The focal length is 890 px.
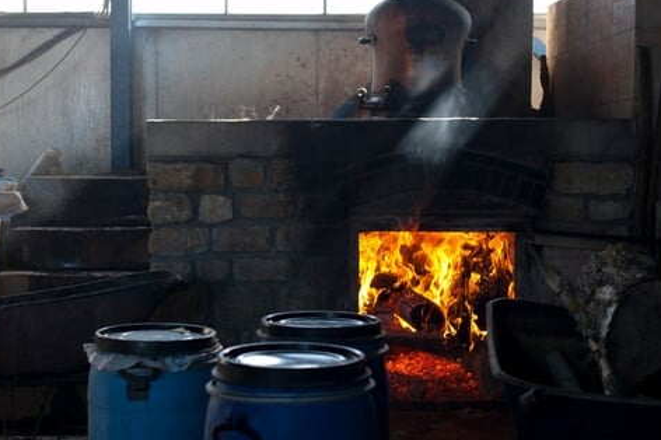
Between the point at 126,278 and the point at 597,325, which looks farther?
the point at 126,278

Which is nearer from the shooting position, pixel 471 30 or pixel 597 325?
pixel 597 325

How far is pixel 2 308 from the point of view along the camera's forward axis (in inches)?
171

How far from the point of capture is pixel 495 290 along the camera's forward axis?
18.4 feet

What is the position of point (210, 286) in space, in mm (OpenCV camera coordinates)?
(-687, 382, 5099)

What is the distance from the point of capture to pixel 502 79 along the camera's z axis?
6.19m

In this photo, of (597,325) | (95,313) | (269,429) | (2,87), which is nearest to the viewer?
(269,429)

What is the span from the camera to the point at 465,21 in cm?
572

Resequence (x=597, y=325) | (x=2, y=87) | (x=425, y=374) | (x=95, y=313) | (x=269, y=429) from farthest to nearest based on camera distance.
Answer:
(x=2, y=87)
(x=425, y=374)
(x=95, y=313)
(x=597, y=325)
(x=269, y=429)

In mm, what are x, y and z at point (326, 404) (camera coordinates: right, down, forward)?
(-11, 583, 2828)

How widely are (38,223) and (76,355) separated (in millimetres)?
3767

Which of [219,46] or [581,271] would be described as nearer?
[581,271]

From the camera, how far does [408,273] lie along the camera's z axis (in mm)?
5718

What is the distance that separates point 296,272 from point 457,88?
64.0 inches

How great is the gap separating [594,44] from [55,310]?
352cm

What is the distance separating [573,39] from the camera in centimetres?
587

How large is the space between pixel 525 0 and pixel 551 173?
167cm

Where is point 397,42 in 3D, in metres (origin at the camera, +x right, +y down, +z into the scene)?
(0.42, -1.12, 5.67)

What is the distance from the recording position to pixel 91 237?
722cm

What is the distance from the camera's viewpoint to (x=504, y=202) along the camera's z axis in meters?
5.13

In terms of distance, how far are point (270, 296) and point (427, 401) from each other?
1.12m

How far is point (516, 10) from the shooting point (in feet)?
20.4

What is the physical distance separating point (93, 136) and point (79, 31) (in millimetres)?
1176
